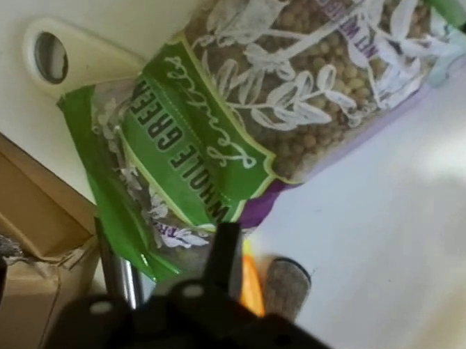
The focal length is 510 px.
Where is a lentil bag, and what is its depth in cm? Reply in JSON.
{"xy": [322, 38], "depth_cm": 18.7}
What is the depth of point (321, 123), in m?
0.203
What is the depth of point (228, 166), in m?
0.221
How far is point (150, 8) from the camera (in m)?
0.274
